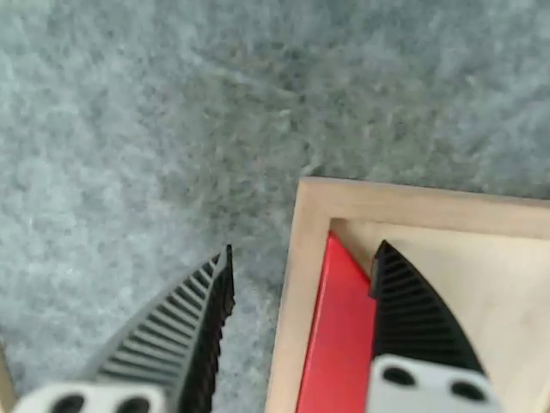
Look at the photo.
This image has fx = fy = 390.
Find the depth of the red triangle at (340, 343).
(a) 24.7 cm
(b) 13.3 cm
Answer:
(b)
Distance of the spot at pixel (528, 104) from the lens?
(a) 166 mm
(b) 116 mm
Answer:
(b)
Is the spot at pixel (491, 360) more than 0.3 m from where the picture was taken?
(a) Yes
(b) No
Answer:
(b)
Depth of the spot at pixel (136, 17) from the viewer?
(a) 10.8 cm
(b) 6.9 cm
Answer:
(a)
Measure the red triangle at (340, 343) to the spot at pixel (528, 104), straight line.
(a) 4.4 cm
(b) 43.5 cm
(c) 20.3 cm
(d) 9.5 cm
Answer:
(d)
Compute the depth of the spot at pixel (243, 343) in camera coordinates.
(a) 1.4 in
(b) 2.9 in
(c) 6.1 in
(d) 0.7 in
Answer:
(c)
